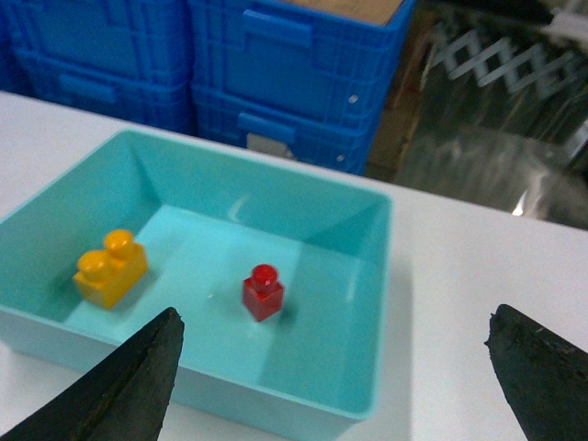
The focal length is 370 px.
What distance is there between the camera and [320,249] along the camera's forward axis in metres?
0.46

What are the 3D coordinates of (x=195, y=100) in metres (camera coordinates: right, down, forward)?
(-0.184, -0.230, 0.656)

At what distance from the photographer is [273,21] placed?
511 millimetres

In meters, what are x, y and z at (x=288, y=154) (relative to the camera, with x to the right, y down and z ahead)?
(-0.018, -0.134, 0.658)

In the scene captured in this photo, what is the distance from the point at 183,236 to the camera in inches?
17.49

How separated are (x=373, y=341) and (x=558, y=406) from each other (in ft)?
0.68

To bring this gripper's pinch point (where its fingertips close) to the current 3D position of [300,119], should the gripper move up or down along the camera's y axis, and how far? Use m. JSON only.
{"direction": "up", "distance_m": 0.204}

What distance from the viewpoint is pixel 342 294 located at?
0.42 meters

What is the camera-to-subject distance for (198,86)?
0.64 meters

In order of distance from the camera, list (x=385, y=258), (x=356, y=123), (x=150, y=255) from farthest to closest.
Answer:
(x=356, y=123) → (x=150, y=255) → (x=385, y=258)

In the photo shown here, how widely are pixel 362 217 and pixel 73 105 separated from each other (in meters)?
0.60

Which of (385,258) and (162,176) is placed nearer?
(385,258)

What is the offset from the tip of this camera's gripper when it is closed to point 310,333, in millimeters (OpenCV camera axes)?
(2, 83, 274)

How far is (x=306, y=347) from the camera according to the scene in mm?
364

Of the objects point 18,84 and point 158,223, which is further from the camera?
point 18,84

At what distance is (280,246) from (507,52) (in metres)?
1.26

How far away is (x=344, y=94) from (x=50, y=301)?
46.5 centimetres

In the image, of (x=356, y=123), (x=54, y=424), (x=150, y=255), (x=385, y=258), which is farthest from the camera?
(x=356, y=123)

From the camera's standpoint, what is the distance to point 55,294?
1.192 feet

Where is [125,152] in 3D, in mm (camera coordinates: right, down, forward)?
(-198, -88, 422)

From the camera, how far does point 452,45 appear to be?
127.1cm

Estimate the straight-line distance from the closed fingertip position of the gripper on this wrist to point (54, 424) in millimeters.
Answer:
64

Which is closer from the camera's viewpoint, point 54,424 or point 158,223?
point 54,424

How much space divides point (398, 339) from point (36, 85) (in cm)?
76.6

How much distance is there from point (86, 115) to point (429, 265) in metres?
0.59

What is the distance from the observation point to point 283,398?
220 mm

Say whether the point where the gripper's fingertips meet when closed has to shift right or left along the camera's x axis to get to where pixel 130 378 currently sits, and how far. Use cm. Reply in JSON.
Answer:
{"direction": "left", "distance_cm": 4.1}
